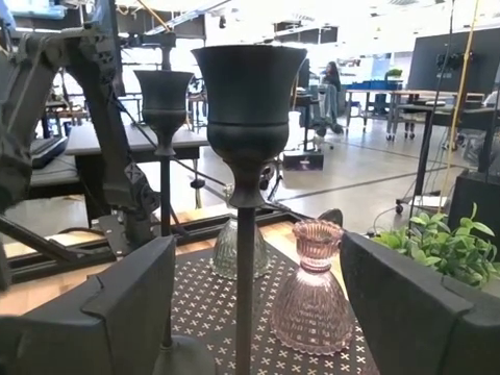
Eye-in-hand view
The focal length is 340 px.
Q1. Say whether the tall black holder at (249, 72) is less than 0.1 meters from the pincer tips.
[A] Yes
[B] No
A1. A

